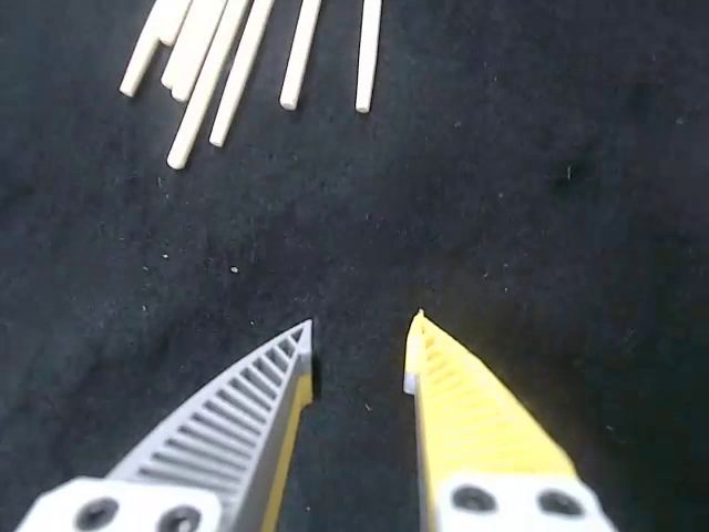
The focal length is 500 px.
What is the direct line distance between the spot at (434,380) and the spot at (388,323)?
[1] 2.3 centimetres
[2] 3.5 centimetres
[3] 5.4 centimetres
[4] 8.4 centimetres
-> 3
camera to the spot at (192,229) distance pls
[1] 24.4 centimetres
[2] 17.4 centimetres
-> 2
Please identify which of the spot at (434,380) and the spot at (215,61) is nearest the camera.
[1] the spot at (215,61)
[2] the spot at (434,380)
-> 2
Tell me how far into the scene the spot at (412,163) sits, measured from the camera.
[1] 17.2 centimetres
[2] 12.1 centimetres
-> 1
